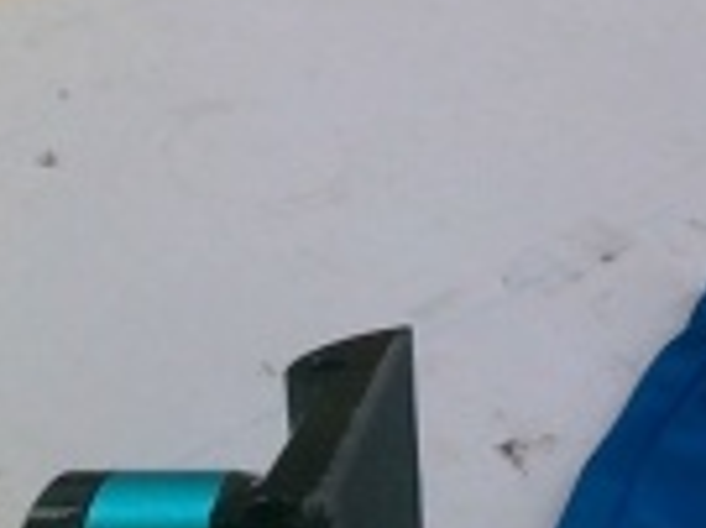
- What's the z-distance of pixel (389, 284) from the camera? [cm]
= 28.7
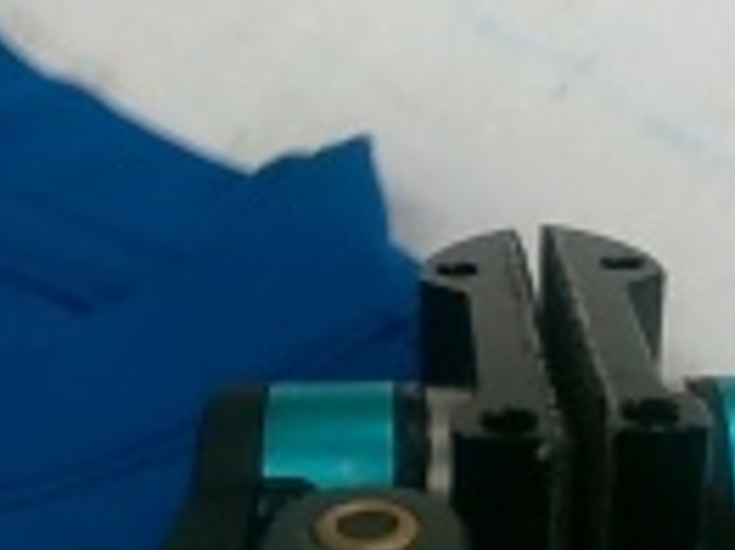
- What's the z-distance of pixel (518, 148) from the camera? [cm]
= 13.7
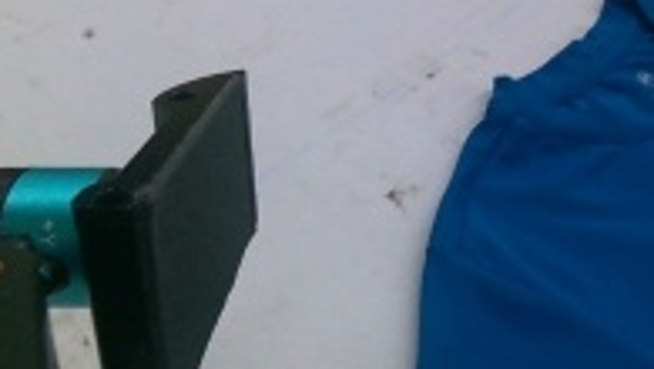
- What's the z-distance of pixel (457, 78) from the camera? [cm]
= 32.3
